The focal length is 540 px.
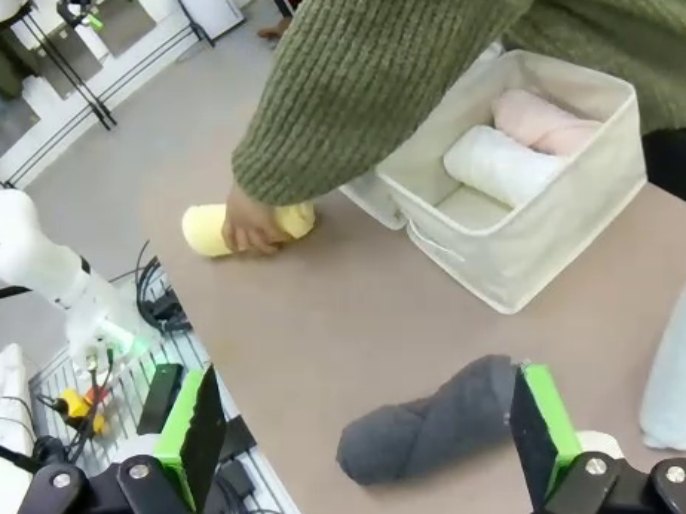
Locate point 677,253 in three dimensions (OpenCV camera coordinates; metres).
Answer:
(0.397, -0.001, 0.556)

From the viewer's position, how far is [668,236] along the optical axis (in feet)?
1.881

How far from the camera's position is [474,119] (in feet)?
2.362

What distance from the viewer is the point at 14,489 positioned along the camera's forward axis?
2.895 feet

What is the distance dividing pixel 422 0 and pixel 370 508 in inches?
20.43

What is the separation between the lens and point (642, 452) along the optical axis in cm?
45.5

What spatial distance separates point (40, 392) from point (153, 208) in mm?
523

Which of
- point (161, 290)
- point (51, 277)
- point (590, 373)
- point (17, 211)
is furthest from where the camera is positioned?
point (161, 290)

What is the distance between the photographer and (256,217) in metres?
0.760

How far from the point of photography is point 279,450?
63.3 cm

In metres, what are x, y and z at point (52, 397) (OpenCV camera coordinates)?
(-0.666, 0.327, 1.090)

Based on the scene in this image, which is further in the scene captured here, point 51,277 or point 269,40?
point 269,40

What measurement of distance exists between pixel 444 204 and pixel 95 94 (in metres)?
4.103

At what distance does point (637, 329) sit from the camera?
1.744 feet

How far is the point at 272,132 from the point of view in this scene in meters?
0.564

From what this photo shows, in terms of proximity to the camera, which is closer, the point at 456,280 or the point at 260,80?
the point at 456,280

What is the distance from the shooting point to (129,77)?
408.3 centimetres

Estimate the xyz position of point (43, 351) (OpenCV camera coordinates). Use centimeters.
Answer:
(-157.9, 51.1, 252.5)

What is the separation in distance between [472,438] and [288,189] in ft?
1.093

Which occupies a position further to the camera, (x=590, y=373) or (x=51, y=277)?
(x=51, y=277)

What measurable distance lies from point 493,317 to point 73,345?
2.831ft

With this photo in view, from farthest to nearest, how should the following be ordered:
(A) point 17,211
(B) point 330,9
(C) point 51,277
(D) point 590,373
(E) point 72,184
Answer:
(E) point 72,184 → (C) point 51,277 → (A) point 17,211 → (D) point 590,373 → (B) point 330,9

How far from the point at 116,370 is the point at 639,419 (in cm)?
95.7
